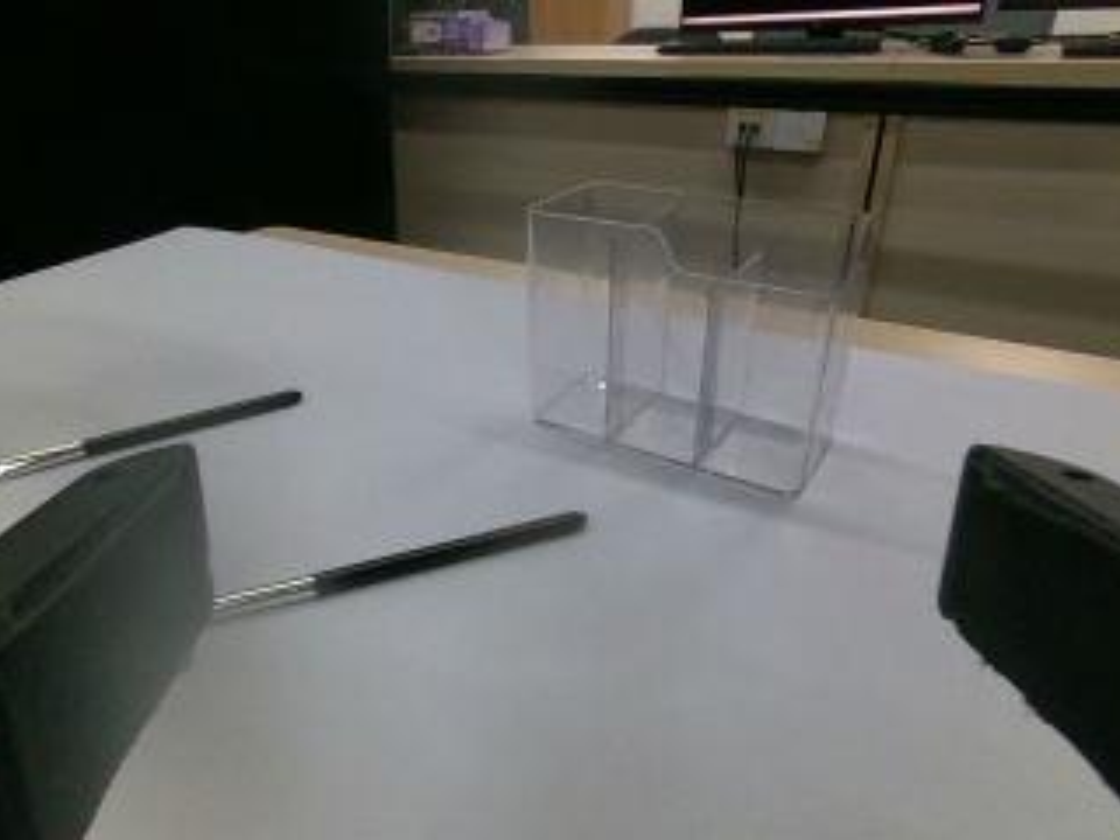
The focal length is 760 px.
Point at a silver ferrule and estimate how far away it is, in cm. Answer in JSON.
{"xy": [40, 460], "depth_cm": 34.3}
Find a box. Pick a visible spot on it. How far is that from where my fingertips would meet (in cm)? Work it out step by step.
Where the fingertips would meet: at (566, 462), depth ~ 11.2 cm
Box: at (694, 292), depth ~ 28.6 cm
Ahead = object depth - fingertip depth = 28.6 - 11.2 = 17.4 cm
Right of the fingertips ~ 6.2 cm
Down from the fingertips ~ -5.4 cm
Total distance = sqrt(ahead**2 + right**2 + down**2) = sqrt(17.4**2 + 6.2**2 + (-5.4)**2) = 19.2 cm
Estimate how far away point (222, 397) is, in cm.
39.6
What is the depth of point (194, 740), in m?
0.211
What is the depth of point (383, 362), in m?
0.427
